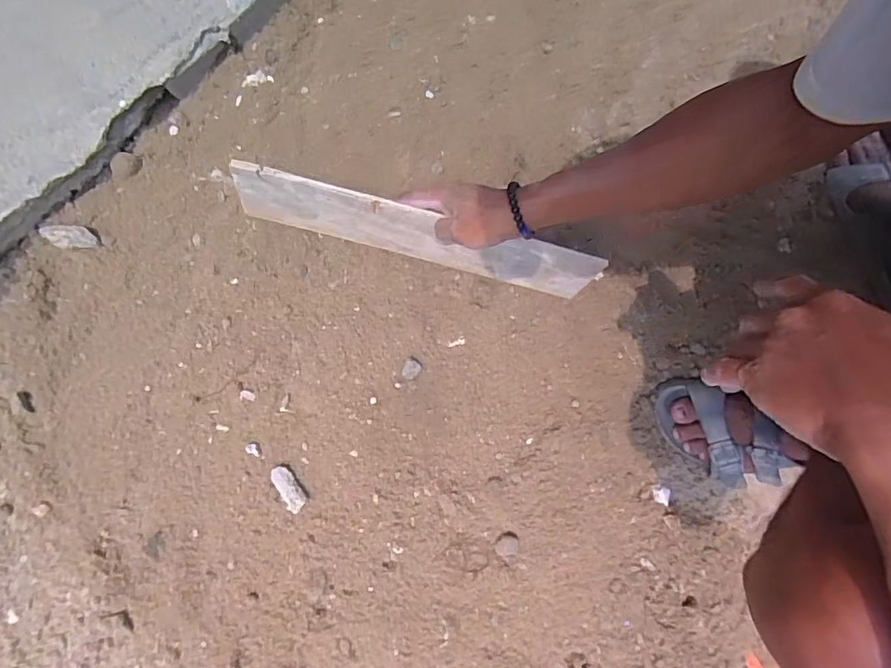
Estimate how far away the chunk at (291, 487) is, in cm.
63.1
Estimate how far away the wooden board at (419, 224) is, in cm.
55.7
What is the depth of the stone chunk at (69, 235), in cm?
68.7
